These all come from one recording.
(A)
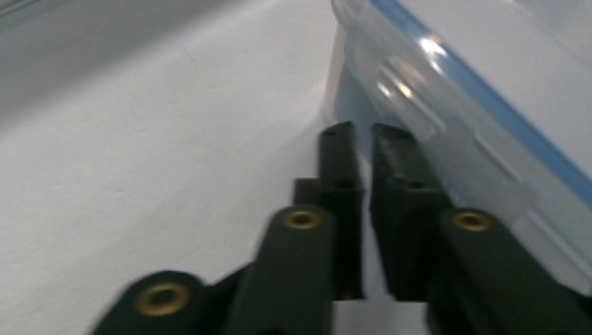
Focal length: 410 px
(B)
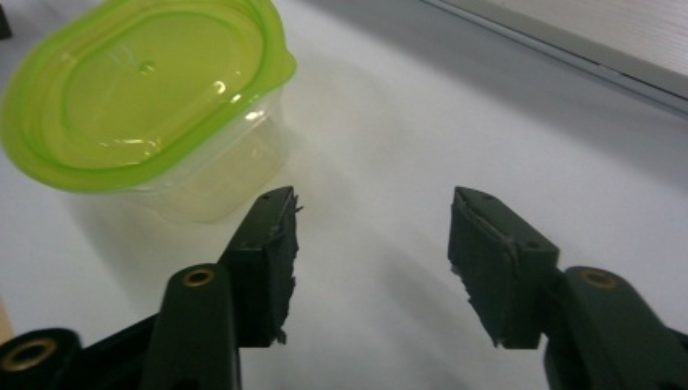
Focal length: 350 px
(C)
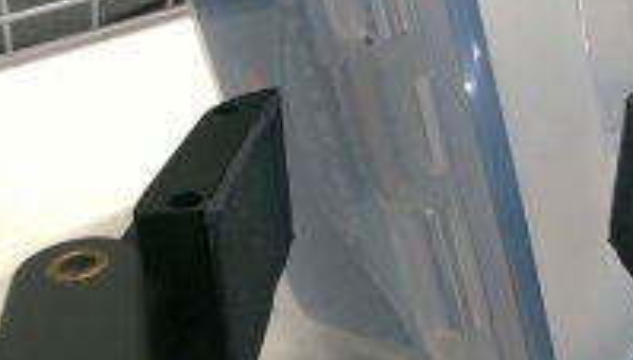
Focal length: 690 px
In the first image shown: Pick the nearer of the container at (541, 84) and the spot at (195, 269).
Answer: The spot at (195, 269)
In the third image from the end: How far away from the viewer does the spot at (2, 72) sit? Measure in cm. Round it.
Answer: About 15cm
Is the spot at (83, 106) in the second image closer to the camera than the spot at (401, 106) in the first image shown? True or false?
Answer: False
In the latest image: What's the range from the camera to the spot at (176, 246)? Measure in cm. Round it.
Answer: About 8cm
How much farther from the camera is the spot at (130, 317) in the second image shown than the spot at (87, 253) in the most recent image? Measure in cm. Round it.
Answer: 7cm
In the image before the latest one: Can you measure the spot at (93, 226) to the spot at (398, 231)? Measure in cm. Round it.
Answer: About 15cm
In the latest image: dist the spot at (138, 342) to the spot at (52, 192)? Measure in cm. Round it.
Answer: About 37cm
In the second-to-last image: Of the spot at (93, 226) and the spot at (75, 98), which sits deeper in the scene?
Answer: The spot at (93, 226)
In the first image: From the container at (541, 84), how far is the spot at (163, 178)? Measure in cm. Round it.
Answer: About 16cm
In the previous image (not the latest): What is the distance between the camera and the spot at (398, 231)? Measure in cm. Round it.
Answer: About 15cm
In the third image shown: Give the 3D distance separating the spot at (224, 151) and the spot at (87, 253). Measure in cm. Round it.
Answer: About 2cm
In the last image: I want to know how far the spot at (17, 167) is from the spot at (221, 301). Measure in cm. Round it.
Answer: About 38cm
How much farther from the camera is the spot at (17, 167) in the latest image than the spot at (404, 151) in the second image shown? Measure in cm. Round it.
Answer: 26cm
